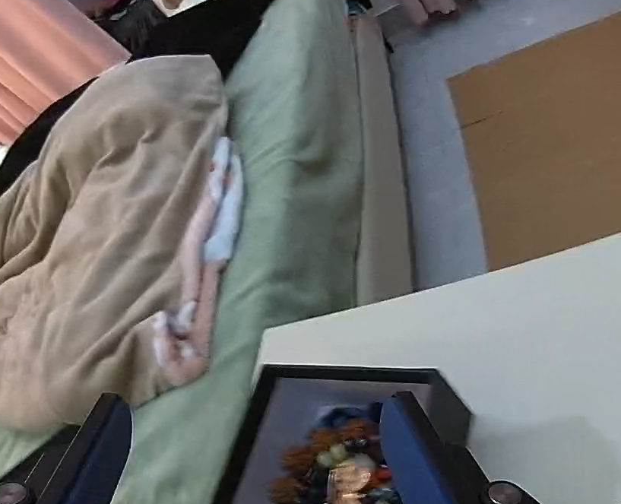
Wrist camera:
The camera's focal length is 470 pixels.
1. Tell me: the point at <220, 397> or the point at <267, 119>, which is nearer the camera?
The point at <220, 397>.
2. camera to the point at <448, 391> distance pls
Use millimetres. No need to be exact.
194mm.
3. Is it more than 330mm from the camera to the point at <125, 71>?
Yes.
4. What's the camera's distance to the point at <129, 232> (millimetres)? No need to be exact.
498mm.
